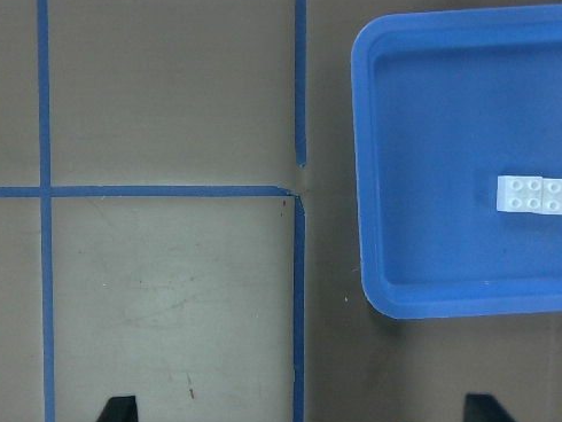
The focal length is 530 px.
I'd like the distance from the camera to pixel (429, 360). [inches] Tell me briefly. -> Roughly 20.1 in.
Can you tell if pixel (55, 341) is more than 40 in away from the camera? (yes/no) -> no
Depth reading at pixel (367, 312) in inches? Tell me briefly. -> About 20.0 in from the camera.
Kindly provide the distance between pixel (329, 45) and pixel (272, 237). [inches] Tell me briefly. -> Around 7.3 in.
Guess how far pixel (155, 373) is from the lens. [inches] Tell me briefly. -> 20.0 in or so.
